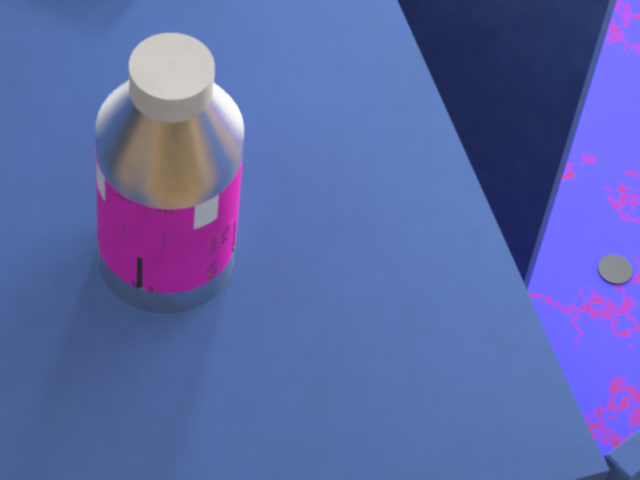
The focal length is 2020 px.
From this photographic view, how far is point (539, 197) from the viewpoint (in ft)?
3.949

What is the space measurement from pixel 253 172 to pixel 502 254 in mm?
108

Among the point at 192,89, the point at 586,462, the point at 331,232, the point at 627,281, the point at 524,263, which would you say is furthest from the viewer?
the point at 627,281

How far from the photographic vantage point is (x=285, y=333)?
79.0 cm

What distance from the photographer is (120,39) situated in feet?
2.840

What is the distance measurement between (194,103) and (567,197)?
712 mm

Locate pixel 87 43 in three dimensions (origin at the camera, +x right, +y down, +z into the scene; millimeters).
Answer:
(-100, -84, 863)

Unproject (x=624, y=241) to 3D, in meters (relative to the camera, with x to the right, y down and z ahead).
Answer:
(0.206, 0.001, 1.366)

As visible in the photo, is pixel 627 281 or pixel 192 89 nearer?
pixel 192 89

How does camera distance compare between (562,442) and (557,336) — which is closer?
(562,442)

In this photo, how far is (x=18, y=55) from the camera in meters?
0.856

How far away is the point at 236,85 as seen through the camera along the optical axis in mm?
857

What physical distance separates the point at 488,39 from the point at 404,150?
0.297m

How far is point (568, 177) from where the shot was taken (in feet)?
4.567

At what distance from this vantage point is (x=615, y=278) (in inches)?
52.98

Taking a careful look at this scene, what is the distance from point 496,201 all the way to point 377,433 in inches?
18.89

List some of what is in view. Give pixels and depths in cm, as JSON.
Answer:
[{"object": "bottle", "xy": [168, 178], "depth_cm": 71.9}]

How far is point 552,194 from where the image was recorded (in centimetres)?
120.1
